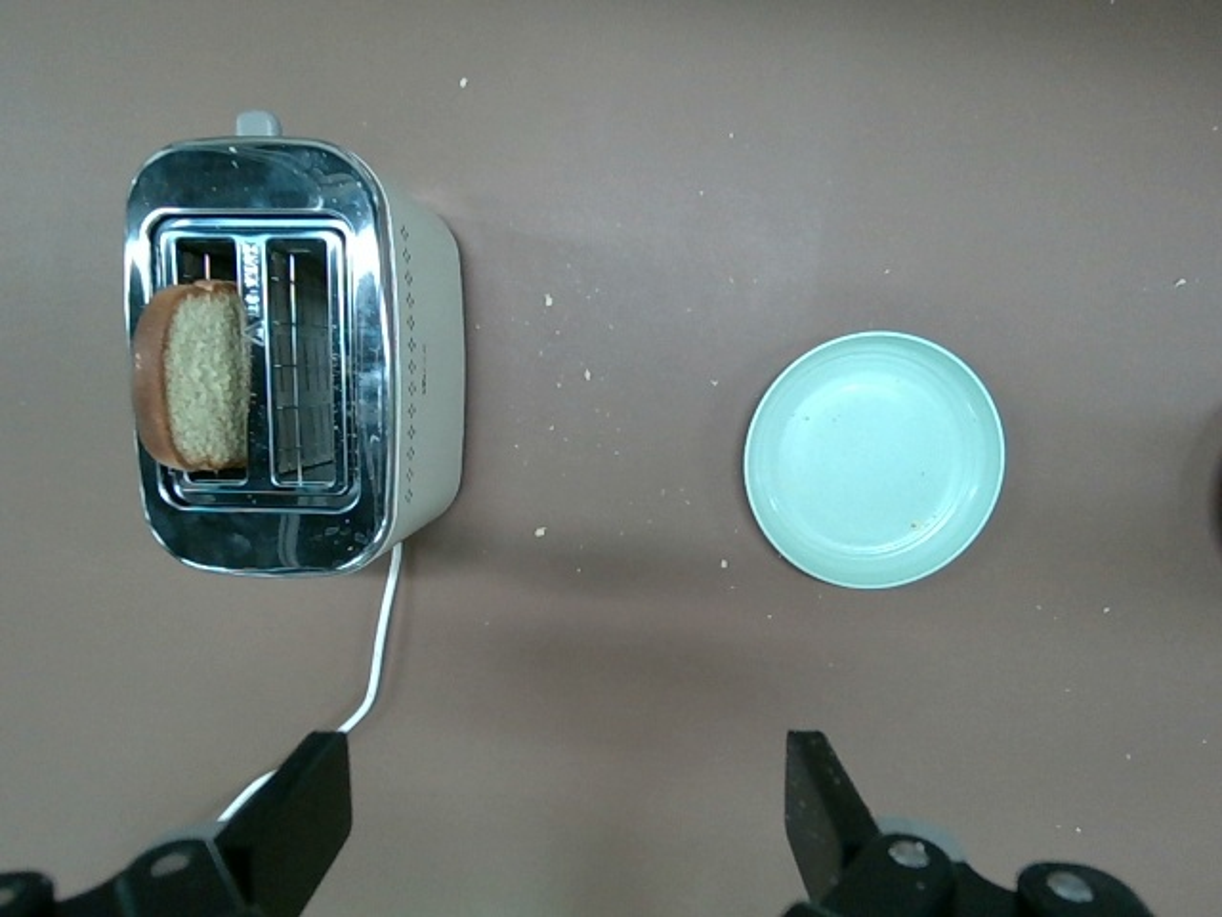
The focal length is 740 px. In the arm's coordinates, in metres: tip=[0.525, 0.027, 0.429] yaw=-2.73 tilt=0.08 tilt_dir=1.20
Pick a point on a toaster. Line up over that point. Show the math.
Toaster: at (346, 276)
Where the gripper would land: (635, 465)
Gap right in the picture ≈ -0.150 m
Gap up in the picture ≈ 0.133 m
Picture right, in the arm's axes = (cos(yaw), sin(yaw)) = (cos(-2.73), sin(-2.73)) = (-0.916, -0.400)
Picture up, in the arm's axes = (-sin(yaw), cos(yaw)) = (0.400, -0.916)
Move = gap right × picture right + gap up × picture up = -0.150 × (-0.916, -0.400) + 0.133 × (0.400, -0.916) = (0.191, -0.062) m
New position = tip + move = (0.525, 0.027) + (0.191, -0.062) = (0.716, -0.035) m
Length of the move = √(0.191² + (-0.062)²) = 0.201 m
Lined up before the move (within 0.02 m)? 0.201 ≥ 0.02, so no
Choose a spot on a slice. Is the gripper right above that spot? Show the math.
Slice: at (188, 342)
Where the gripper would land: (635, 465)
Gap right in the picture ≈ -0.228 m
Gap up in the picture ≈ 0.098 m
Picture right, in the arm's axes = (cos(yaw), sin(yaw)) = (cos(-2.73), sin(-2.73)) = (-0.916, -0.400)
Picture up, in the arm's axes = (-sin(yaw), cos(yaw)) = (0.400, -0.916)
Move = gap right × picture right + gap up × picture up = -0.228 × (-0.916, -0.400) + 0.098 × (0.400, -0.916) = (0.248, 0.001) m
New position = tip + move = (0.525, 0.027) + (0.248, 0.001) = (0.773, 0.028) m
Length of the move = √(0.248² + 0.001²) = 0.248 m
Lined up (within 0.02 m)? 0.248 ≥ 0.02, so no
